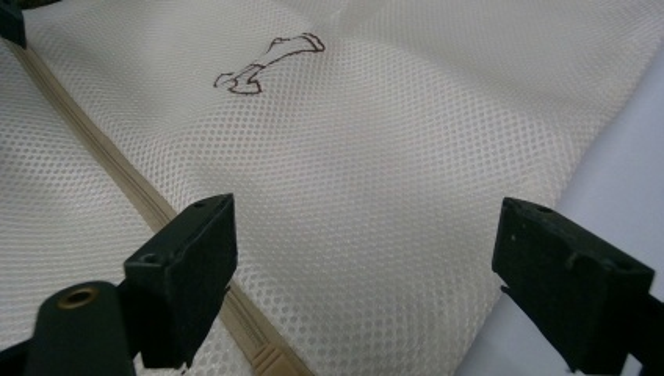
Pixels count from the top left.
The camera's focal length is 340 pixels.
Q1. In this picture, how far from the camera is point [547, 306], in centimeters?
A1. 7.6 centimeters

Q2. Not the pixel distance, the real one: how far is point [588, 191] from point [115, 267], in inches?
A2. 9.1 inches

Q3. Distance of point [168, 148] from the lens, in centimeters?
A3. 20.3 centimeters

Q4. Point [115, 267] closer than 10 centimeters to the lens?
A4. No

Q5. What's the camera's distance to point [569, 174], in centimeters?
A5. 16.4 centimeters

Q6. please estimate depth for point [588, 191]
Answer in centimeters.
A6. 16.3 centimeters

